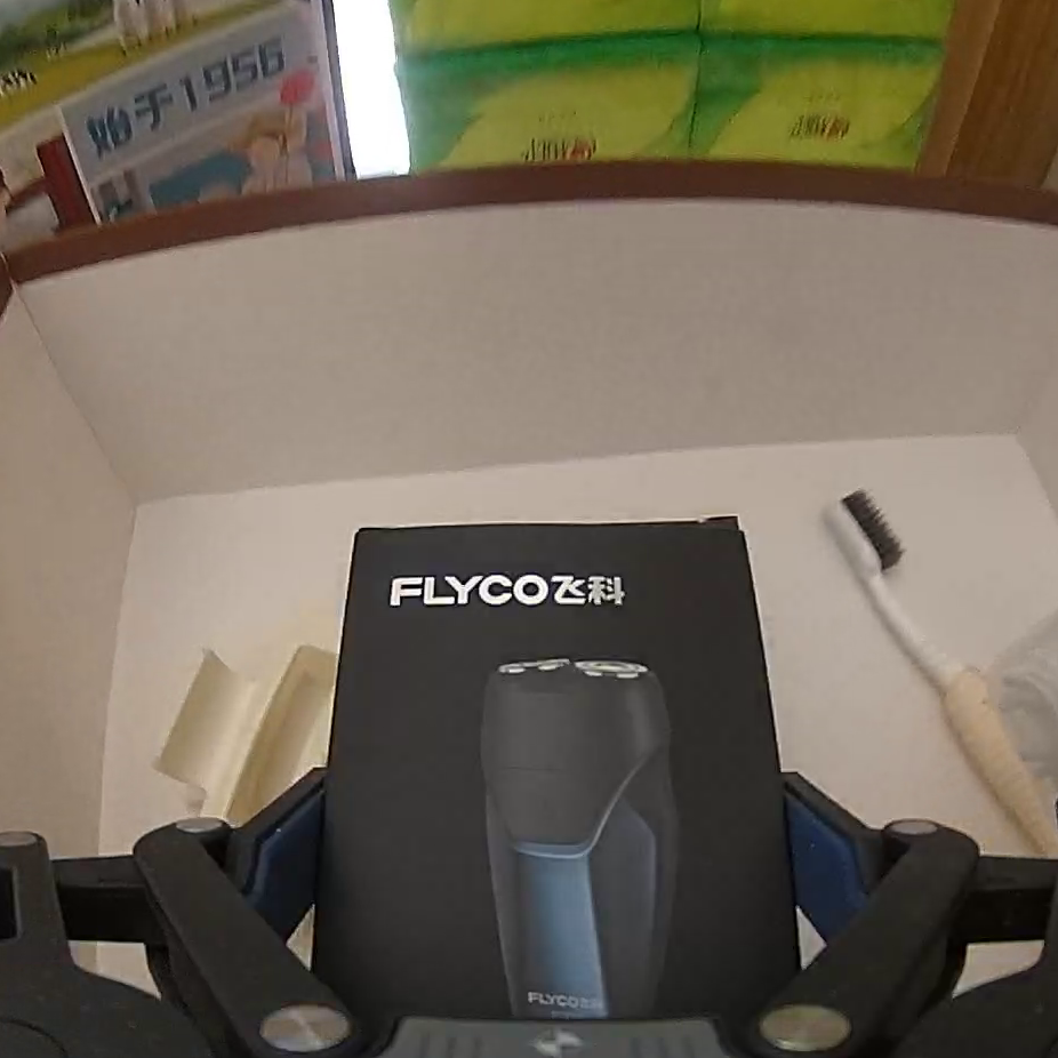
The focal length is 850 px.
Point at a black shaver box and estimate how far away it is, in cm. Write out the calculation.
Pixel: (555, 764)
Endpoints: (328, 775), (778, 769)
Apparent span = sqrt((778 - 328)^2 + (775 - 769)^2) = 450 px
Actual span: about 7.5 cm
Depth = focal length * actual span / apparent span = 850 * 7.5 / 450 = 14.2 cm
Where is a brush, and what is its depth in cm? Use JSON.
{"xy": [916, 650], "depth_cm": 25.5}
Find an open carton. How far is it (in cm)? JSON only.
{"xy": [527, 353], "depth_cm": 24.5}
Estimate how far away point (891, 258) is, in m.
0.224
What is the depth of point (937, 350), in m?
0.260
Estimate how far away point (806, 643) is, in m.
0.259
